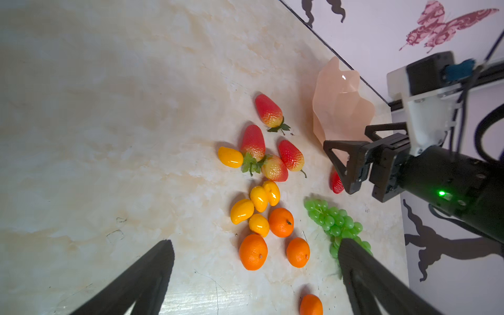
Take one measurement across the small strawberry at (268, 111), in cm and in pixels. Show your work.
Physical span ≈ 6.5 cm
Endpoints: (260, 94), (278, 129)
Apparent span = √((278 − 260)² + (129 − 94)²) = 39 px
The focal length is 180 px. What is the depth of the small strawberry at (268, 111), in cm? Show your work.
Depth = focal length × physical span ÷ apparent span = 180 × 6.5 ÷ 39 = 30.0 cm
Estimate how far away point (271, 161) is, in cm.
28.1
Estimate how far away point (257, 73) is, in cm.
32.9
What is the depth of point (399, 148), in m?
0.190
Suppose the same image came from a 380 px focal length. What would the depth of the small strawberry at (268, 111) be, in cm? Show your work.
Depth = focal length × physical span ÷ apparent span = 380 × 6.5 ÷ 39 = 63.3 cm
